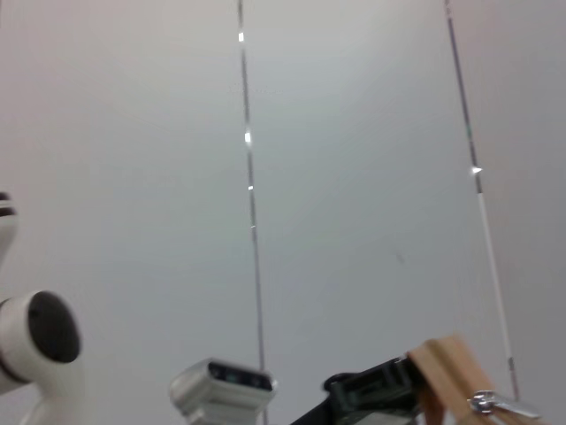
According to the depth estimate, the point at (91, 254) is 849 millimetres from the camera.
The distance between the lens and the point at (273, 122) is 915 millimetres.
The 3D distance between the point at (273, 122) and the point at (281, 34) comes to 166 millimetres.
